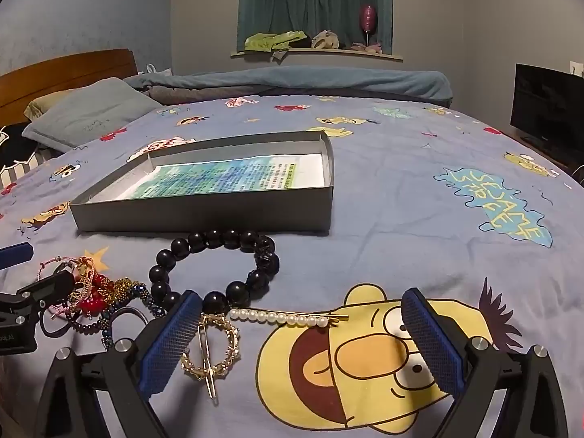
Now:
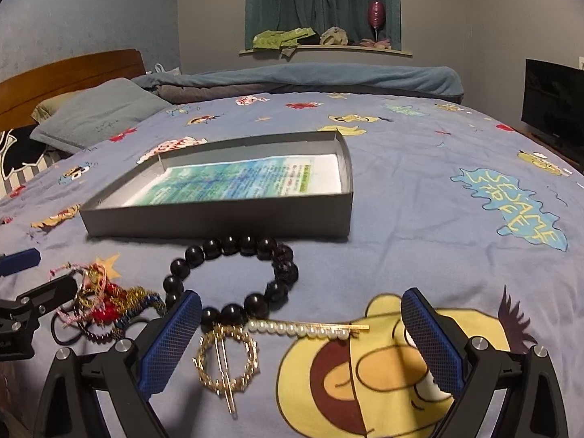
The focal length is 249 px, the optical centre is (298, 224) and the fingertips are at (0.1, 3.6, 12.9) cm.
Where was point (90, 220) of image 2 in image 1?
[80, 215]
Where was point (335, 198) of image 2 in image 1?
[315, 192]
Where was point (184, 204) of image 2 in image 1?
[172, 197]
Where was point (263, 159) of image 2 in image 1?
[249, 158]
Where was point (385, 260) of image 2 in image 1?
[364, 252]
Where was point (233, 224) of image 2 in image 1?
[218, 217]
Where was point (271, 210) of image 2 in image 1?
[255, 204]
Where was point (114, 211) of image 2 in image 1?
[104, 205]
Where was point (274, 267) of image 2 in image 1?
[256, 257]
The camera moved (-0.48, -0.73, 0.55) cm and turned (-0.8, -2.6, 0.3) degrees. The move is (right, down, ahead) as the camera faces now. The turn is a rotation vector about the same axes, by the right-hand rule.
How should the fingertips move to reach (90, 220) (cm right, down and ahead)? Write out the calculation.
Match in image 1: (80, 215)
Lens distortion: too large to triangulate
Estimated depth: about 20.2 cm
Right of the camera: about -22.9 cm
Down from the camera: about -0.5 cm
Offset = (right, down, depth) - fingertips = (-22.9, -0.5, 20.2) - (0.1, 3.6, 12.9) = (-23.0, -4.1, 7.3) cm
Is that point where the fingertips would close? no
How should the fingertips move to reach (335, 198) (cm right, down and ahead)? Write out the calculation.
Match in image 1: (315, 192)
Lens distortion: small
With the camera's turn undone = (315, 192) rotated by (0.8, 2.6, -0.3) degrees = (326, 188)
Disparity in y = 188 - 198 = -10 px
Pixels from centre = 188 - 224 = -36 px
Depth = (focal length * move down - pixels from centre * move ahead) / disparity = (249 * (-0.73) - (-36) * 0.55) / (-10) = (-181.77 - (-19.8)) / (-10) = -161.97 / (-10) = 16.2 cm
Right of the camera = (x - centre x) * depth / focal length = (335 - 298) * 16.2 / 249 = 2.4 cm
Down from the camera = (y - centre y) * depth / focal length = (198 - 224) * 16.2 / 249 = -1.7 cm
Offset = (right, down, depth) - fingertips = (2.4, -1.7, 16.2) - (0.1, 3.6, 12.9) = (2.3, -5.3, 3.3) cm
Is that point where the fingertips would close? no
